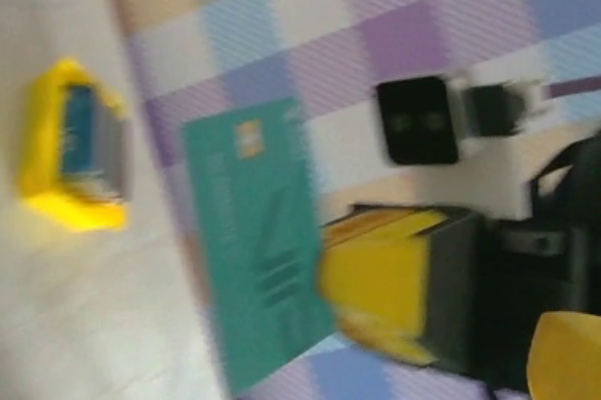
What is the projected distance from the fingertips to the teal credit card at [248, 159] along the approach direction?
[a] 5.8 cm
[b] 10.1 cm
[c] 3.4 cm
b
Sighting down the gripper, is the teal credit card at [248, 159] within 4 cm of that line?
[a] No
[b] Yes
b
